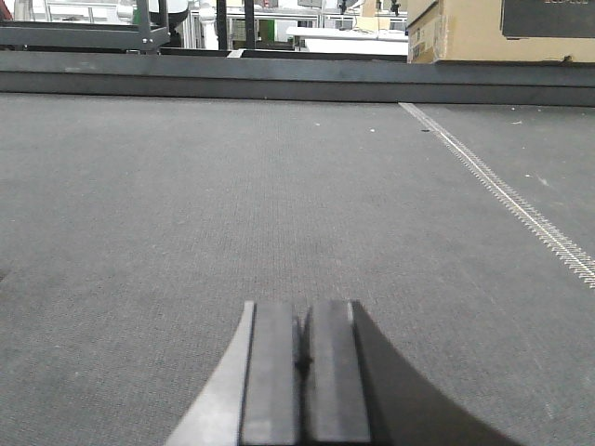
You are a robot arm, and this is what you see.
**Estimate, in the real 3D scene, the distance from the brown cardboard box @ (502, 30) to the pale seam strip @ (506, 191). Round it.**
49 centimetres

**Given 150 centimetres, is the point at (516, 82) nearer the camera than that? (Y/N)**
Y

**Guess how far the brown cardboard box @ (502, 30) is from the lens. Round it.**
88 centimetres

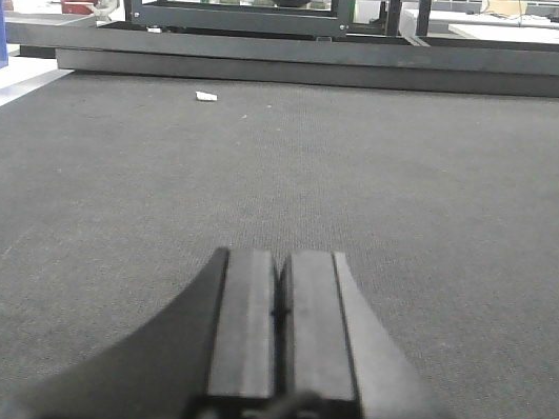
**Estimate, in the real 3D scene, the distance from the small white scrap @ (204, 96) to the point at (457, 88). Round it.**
46 centimetres

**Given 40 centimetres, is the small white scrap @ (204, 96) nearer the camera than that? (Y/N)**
N

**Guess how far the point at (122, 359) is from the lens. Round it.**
8 centimetres

